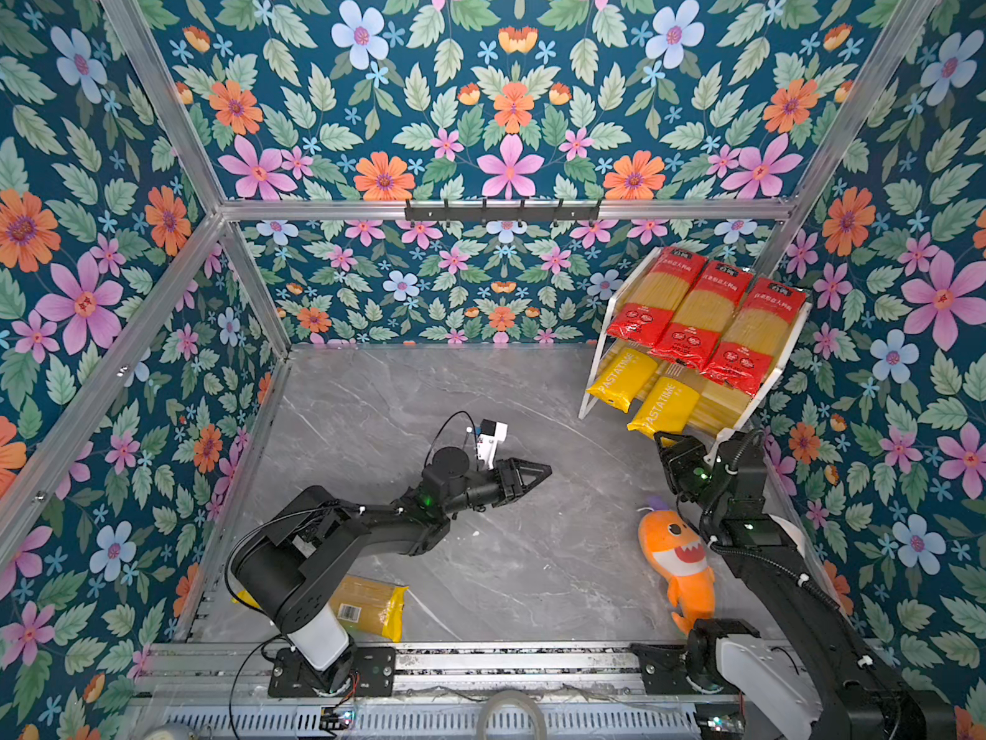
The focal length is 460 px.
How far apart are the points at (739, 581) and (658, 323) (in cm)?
50.6
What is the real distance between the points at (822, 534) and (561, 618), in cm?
56.6
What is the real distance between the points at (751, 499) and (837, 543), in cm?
43.3
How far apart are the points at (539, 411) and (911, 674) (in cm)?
77.5
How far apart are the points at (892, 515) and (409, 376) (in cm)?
99.3
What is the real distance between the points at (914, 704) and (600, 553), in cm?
49.9
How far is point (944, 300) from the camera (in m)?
0.667
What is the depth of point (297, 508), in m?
0.504
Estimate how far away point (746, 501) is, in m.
0.626
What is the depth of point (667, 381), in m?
0.926
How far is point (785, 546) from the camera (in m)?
0.576
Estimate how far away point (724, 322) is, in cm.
78.5
